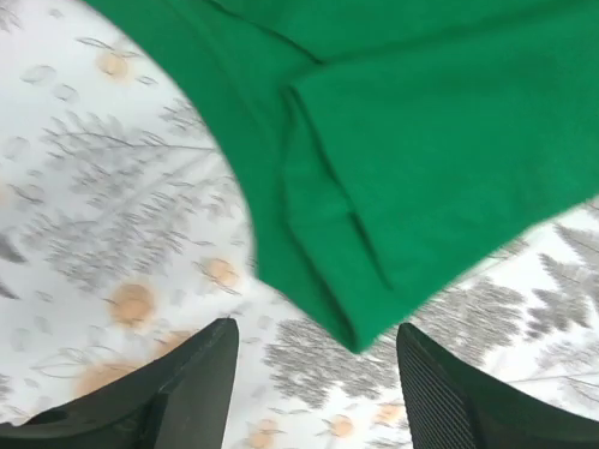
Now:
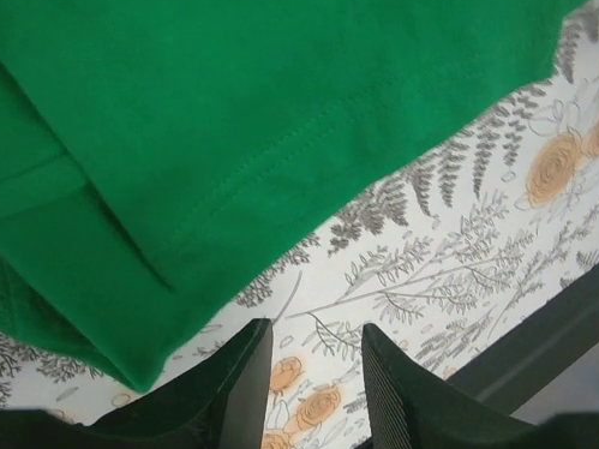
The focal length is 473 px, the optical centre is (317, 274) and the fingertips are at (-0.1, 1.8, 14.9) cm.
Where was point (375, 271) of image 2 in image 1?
[560, 360]
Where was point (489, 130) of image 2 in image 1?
out of view
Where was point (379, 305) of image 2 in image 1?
[563, 388]
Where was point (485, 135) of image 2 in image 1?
out of view
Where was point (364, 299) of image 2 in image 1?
[550, 380]
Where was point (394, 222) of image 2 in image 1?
[577, 324]
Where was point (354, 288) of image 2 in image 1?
[543, 370]
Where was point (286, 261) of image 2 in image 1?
[493, 341]
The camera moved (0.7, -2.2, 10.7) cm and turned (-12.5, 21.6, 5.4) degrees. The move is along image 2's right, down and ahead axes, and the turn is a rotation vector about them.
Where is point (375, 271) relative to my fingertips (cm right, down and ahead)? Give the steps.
In image 1: (560, 360)
Lens distortion: small
With the camera's turn undone = (560, 360) rotated by (12.5, -21.6, -5.4) degrees = (363, 239)
Parallax in y = 239 − 271 = -32 px
Pixels from centre = 239 − 274 = -35 px
Depth = (focal length × move down − pixels from centre × move ahead) / parallax = (473 × (-2.2) − (-35) × 10.7) / (-32) = (-1040.6 − (-374.5)) / (-32) = -666.1 / (-32) = 20.8 cm
Right of the camera = (x − centre x) × depth / focal length = (375 − 317) × 20.8 / 473 = 2.6 cm
Down from the camera = (y − centre y) × depth / focal length = (271 − 274) × 20.8 / 473 = -0.1 cm
From the fingertips = (right, down, depth) − fingertips = (2.6, -0.1, 20.8) − (-0.1, 1.8, 14.9) = (2.7, -1.9, 5.9) cm
Between the fingers? no
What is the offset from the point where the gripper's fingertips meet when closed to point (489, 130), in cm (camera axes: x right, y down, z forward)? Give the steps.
In image 1: out of view, so can't triangulate
Depth ≈ 20.3 cm
Right of the camera = (x − centre x) × depth / focal length = (489 − 317) × 20.3 / 473 = 7.4 cm
Down from the camera = (y − centre y) × depth / focal length = (130 − 274) × 20.3 / 473 = -6.2 cm
From the fingertips = (right, down, depth) − fingertips = (7.4, -6.2, 20.3) − (-0.1, 1.8, 14.9) = (7.5, -8.0, 5.4) cm
Between the fingers? no
